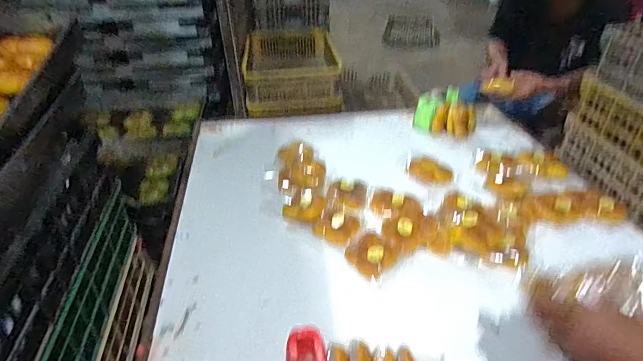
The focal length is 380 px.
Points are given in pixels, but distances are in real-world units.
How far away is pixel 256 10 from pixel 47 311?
190.4cm

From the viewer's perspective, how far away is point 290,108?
1610 millimetres

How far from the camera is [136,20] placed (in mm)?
1603

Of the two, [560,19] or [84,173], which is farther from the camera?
[560,19]

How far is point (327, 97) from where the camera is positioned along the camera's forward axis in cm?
160.6

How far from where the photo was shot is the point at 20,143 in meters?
0.495

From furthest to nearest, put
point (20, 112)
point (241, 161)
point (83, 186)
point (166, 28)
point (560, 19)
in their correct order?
1. point (166, 28)
2. point (560, 19)
3. point (241, 161)
4. point (83, 186)
5. point (20, 112)

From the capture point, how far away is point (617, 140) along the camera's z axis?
1.095m

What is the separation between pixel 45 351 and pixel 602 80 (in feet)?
4.690

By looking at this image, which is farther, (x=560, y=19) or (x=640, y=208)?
(x=560, y=19)

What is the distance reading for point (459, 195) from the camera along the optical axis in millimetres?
1054

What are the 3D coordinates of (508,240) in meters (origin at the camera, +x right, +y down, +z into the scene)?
(0.450, 0.145, 0.934)

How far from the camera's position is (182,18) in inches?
64.01

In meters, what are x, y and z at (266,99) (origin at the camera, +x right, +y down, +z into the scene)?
(-0.233, -0.341, 1.572)

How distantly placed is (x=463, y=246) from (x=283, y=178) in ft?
1.841

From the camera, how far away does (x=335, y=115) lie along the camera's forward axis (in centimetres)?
163.4

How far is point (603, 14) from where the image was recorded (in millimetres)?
1342

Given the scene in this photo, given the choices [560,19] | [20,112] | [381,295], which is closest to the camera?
[20,112]

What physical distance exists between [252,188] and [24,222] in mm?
723

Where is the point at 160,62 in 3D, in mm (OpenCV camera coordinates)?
(-750, -551, 1713)

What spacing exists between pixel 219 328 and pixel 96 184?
1.279 feet

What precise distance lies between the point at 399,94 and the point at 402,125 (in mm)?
895
